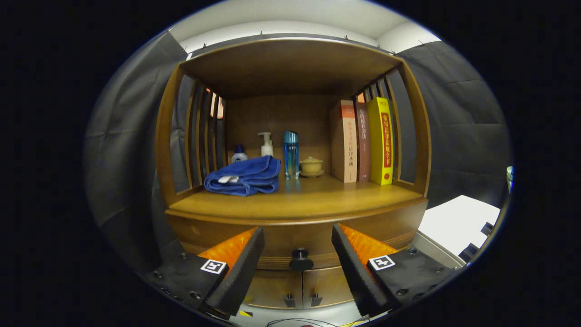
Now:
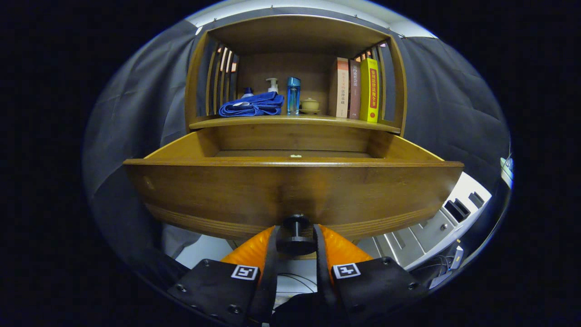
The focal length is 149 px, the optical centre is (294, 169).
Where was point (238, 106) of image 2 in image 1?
[225, 183]
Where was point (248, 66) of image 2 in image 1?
[236, 114]
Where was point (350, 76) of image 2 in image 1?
[358, 126]
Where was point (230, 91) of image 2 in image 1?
[217, 148]
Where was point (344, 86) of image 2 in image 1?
[352, 141]
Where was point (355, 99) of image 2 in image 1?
[364, 156]
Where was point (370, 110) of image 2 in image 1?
[384, 170]
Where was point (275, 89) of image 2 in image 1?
[269, 148]
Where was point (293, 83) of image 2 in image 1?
[290, 140]
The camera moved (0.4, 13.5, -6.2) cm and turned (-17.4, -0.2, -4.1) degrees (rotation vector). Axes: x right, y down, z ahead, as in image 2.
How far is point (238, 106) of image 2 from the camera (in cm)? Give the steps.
Match in image 1: (225, 183)
Lens distortion: too large to triangulate
Depth: about 37.2 cm
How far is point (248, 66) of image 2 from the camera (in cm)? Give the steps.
Match in image 1: (236, 114)
Lens distortion: too large to triangulate
Depth: about 49.7 cm
